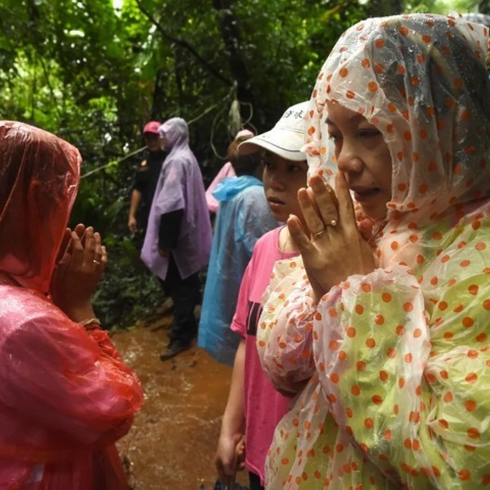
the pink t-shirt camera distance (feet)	5
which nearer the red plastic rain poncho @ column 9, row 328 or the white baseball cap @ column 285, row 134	red plastic rain poncho
